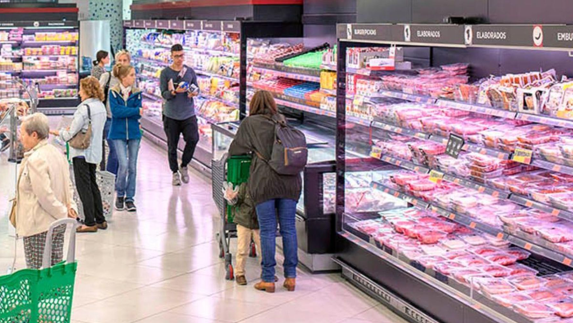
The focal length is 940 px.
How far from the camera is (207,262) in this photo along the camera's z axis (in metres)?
8.19

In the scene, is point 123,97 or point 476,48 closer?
point 476,48

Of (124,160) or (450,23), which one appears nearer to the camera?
(450,23)

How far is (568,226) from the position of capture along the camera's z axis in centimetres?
545

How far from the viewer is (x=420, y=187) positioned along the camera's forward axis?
6.79m

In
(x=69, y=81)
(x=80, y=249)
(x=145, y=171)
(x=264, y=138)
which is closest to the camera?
(x=264, y=138)

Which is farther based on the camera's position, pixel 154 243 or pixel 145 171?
pixel 145 171

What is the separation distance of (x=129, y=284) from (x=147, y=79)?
10383 mm

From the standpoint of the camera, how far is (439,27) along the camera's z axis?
5.90 meters

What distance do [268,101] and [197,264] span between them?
177cm

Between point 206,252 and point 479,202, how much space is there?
3.14 metres

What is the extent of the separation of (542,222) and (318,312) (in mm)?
1908

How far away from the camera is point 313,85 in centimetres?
996

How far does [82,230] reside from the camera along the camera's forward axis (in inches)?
369

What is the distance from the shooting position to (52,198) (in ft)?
19.8

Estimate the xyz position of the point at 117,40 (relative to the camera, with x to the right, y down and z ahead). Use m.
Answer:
(-4.06, -2.88, 22.44)

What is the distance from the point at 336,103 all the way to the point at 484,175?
228 centimetres

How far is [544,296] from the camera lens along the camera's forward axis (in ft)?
17.8

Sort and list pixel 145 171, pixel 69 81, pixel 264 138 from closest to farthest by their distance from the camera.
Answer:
pixel 264 138, pixel 145 171, pixel 69 81

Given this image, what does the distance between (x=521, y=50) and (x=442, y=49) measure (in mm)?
1201

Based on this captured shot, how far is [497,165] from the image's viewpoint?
5.88 metres

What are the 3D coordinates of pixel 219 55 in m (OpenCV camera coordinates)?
(-0.95, -1.50, 13.27)

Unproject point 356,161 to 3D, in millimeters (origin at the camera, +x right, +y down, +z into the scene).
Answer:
(568, -3, 7664)
